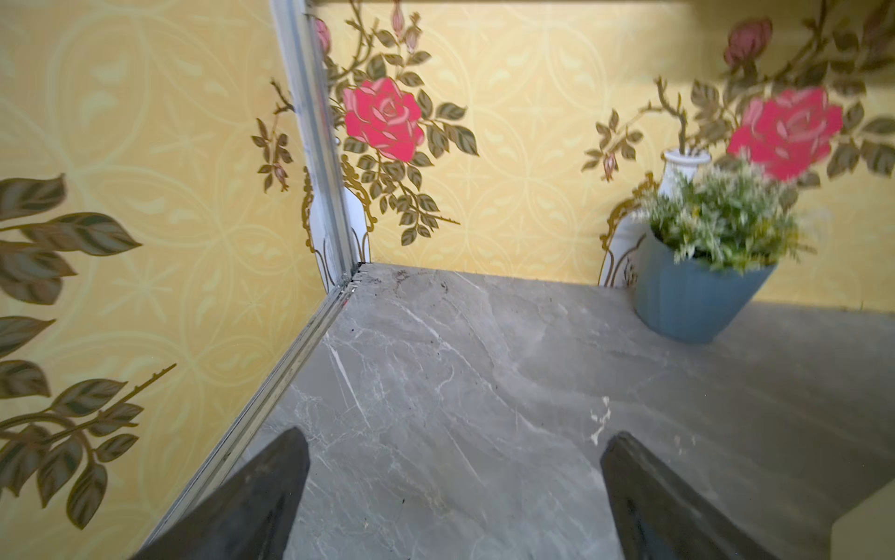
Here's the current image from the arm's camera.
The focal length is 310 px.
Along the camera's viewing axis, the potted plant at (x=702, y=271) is thirty-six centimetres out.
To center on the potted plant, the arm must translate right.
